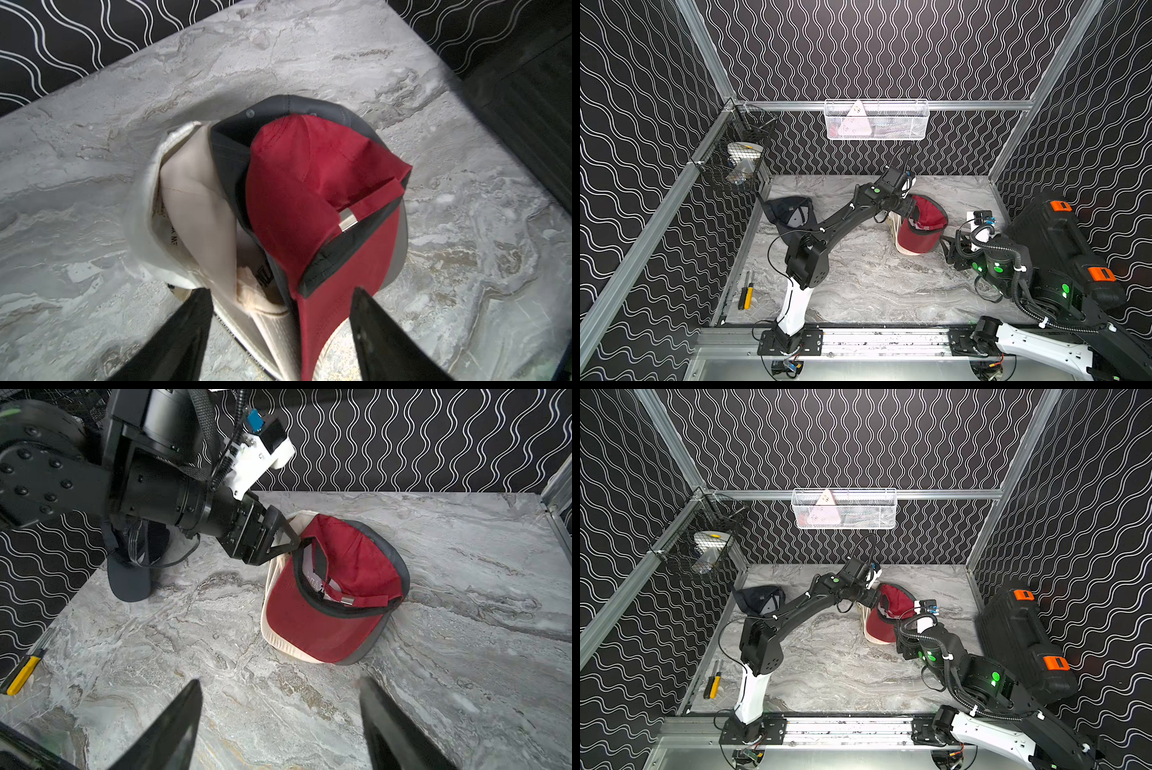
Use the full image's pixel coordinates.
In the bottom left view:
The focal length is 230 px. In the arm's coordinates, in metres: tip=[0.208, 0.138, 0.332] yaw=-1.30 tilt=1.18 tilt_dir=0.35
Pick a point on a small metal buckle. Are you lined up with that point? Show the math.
Small metal buckle: at (348, 601)
Going straight down, the gripper lands at: (324, 750)
Gap right in the picture ≈ 0.065 m
Gap up in the picture ≈ 0.184 m
Picture right, in the arm's axes = (cos(yaw), sin(yaw)) = (cos(-1.30), sin(-1.30)) = (0.267, -0.964)
Picture up, in the arm's axes = (-sin(yaw), cos(yaw)) = (0.964, 0.267)
Move = gap right * picture right + gap up * picture up = 0.065 * (0.267, -0.964) + 0.184 * (0.964, 0.267) = (0.195, -0.014) m
Goal = tip + move = (0.208, 0.138) + (0.195, -0.014) = (0.403, 0.124) m
Distance to move = sqrt(0.195^2 + (-0.014)^2) = 0.196 m
Lined up (within 0.02 m)? 0.196 >= 0.02, so no
